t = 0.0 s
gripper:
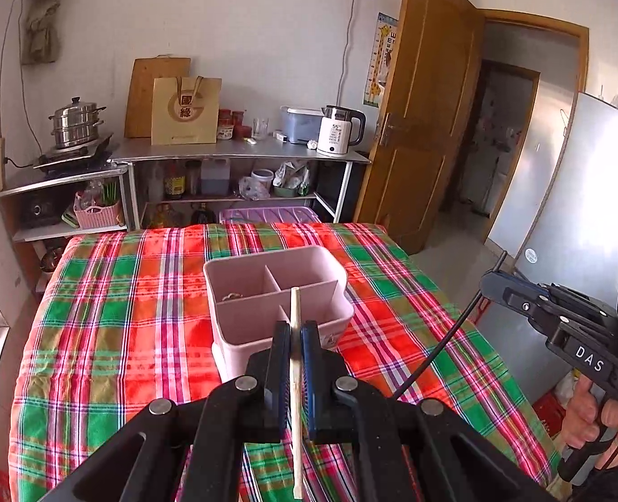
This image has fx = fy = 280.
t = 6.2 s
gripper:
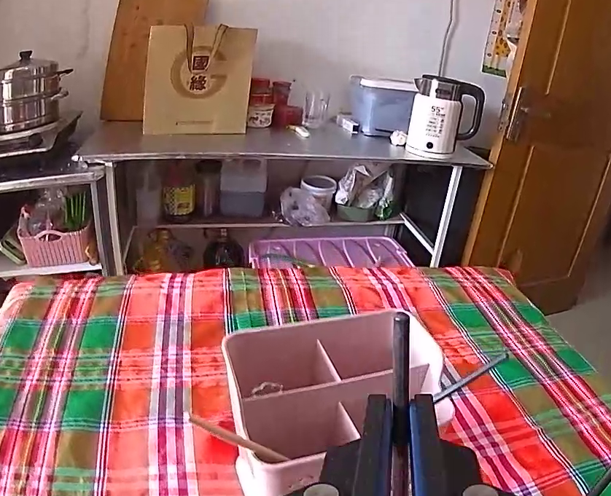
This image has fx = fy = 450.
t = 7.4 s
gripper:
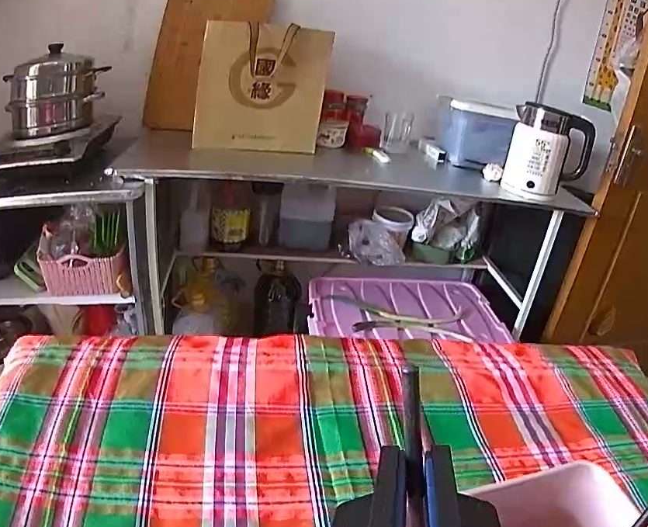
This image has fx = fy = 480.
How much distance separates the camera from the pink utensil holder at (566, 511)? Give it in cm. 21 cm.
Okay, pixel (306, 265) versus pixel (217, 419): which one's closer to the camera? Pixel (217, 419).
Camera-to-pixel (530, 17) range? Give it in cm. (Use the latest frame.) 131 cm.
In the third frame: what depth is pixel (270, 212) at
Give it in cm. 140 cm.
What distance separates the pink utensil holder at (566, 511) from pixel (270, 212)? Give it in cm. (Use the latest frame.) 126 cm.
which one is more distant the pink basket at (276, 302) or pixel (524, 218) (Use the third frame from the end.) Pixel (524, 218).
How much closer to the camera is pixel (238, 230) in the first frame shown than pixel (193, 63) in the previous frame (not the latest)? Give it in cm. 57 cm.
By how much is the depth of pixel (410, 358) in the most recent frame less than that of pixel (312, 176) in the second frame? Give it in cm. 115 cm.
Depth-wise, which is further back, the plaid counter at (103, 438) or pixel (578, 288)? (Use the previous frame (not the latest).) Pixel (578, 288).
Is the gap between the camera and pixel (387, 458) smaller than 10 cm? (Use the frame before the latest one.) Yes.
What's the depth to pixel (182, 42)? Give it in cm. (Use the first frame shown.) 102 cm.
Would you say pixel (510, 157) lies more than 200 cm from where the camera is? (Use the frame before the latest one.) No.
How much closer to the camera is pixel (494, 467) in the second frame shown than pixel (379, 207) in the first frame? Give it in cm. 122 cm.
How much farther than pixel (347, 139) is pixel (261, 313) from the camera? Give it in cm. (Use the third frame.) 21 cm.
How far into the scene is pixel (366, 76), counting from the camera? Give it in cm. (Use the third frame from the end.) 150 cm.
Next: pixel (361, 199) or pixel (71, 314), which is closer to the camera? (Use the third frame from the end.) Pixel (71, 314).
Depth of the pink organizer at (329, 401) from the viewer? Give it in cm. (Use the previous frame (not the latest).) 30 cm.
